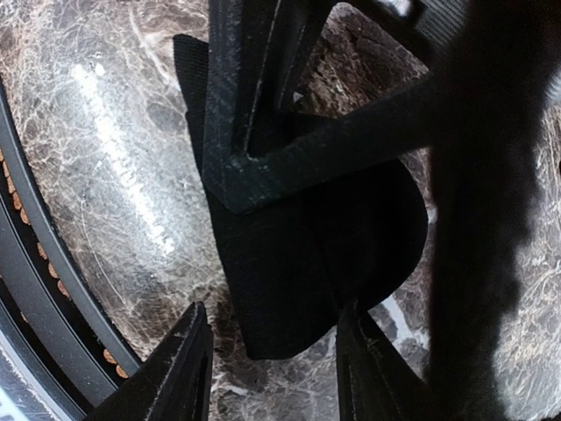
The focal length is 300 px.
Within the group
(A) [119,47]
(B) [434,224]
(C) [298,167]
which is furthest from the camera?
(B) [434,224]

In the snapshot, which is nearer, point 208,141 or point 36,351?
point 208,141

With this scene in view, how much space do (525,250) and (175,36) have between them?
193 mm

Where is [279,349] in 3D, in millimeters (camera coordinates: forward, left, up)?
(93, -3, -46)

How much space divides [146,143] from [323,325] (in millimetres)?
85

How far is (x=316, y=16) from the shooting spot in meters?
0.065

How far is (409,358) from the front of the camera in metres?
0.117

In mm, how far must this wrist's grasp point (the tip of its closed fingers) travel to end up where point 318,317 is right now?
21

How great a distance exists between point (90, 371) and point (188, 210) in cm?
8.3

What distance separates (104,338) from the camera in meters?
0.097

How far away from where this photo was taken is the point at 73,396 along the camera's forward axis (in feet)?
0.322

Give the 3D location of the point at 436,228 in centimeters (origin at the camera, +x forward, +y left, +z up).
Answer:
(11.1, -6.8, -0.7)

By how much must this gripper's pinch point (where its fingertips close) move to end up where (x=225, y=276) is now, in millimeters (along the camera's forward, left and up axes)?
(14, 16, 9)

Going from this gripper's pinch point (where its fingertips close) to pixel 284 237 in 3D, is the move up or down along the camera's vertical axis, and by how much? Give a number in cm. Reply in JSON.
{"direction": "up", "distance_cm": 2.2}

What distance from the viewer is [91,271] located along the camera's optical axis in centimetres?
9.4

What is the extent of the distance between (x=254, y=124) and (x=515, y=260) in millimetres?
151

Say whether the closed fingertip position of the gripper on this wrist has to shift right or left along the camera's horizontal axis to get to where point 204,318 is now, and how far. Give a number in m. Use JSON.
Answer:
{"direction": "left", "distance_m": 0.019}

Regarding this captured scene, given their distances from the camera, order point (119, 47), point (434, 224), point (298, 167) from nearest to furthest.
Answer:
point (298, 167), point (119, 47), point (434, 224)

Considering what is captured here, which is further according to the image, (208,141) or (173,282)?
(173,282)

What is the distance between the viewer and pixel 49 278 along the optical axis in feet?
0.307

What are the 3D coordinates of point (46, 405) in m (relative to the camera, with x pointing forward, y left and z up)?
(0.093, 0.106, -0.092)

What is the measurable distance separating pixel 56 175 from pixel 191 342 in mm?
78

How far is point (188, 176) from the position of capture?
3.76 inches

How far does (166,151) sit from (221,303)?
56mm

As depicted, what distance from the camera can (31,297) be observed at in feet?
0.299

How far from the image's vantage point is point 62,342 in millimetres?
95

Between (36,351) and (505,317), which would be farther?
(505,317)
